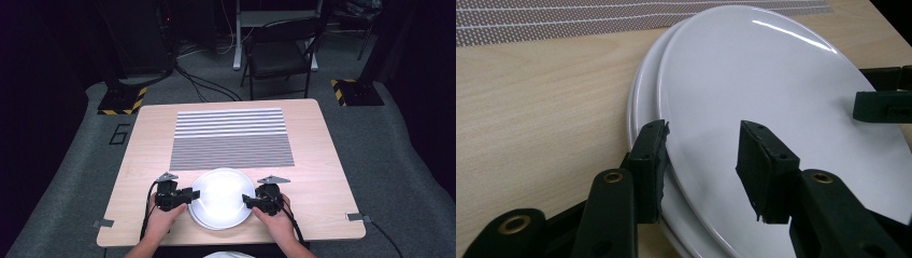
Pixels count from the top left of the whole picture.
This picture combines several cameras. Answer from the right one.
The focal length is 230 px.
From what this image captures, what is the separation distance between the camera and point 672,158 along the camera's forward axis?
9.6 centimetres

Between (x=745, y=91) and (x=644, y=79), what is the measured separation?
8.3cm

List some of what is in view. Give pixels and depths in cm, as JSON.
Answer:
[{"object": "top plate", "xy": [756, 81], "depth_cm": 17.8}]

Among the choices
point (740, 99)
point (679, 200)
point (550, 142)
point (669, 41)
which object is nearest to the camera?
point (679, 200)

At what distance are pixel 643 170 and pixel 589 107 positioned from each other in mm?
80

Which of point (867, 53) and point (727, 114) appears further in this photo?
point (867, 53)

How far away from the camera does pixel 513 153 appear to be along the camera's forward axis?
110 millimetres

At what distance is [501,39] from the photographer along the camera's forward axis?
13.1 centimetres

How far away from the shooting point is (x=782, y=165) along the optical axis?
2.74 inches

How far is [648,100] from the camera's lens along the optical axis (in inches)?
4.49

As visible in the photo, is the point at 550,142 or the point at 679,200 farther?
the point at 550,142

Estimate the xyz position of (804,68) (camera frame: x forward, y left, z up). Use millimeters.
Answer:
(200, -103, 52)

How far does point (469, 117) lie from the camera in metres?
0.109

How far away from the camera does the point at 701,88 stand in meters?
0.147

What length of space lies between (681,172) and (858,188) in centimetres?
15.0

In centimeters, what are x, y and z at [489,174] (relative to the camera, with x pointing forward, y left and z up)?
(10.3, 8.7, -2.0)

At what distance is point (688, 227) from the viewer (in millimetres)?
87

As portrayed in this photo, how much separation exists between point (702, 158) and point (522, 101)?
9.9cm
